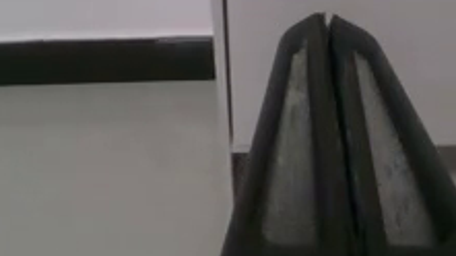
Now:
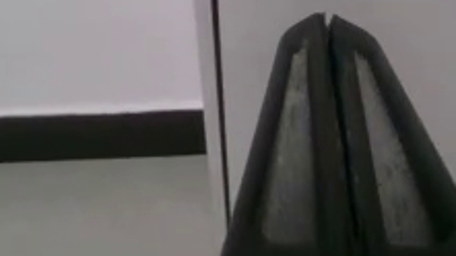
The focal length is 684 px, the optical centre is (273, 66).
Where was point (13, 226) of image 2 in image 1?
[45, 132]
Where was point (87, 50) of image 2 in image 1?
out of view
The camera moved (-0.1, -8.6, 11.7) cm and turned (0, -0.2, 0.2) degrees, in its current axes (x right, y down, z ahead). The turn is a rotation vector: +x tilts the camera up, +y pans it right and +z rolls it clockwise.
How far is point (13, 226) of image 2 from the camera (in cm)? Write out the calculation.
Match in image 1: (45, 132)
Lens distortion: small
With the camera's turn undone = (45, 132) rotated by (0, 0.2, -0.2) degrees = (48, 133)
Shift in y = 133 − 226 = -93 px
Pixels from centre = 133 − 66 = 67 px
Depth = (focal length × move down − pixels from centre × move ahead) / shift = (684 × (-8.6) − 67 × 11.7) / (-93) = (-5882.4 − 783.9) / (-93) = -6666.3 / (-93) = 71.7 cm
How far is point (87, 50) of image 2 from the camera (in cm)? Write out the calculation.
Match in image 1: out of view, so can't triangulate
Depth ≈ 68.4 cm
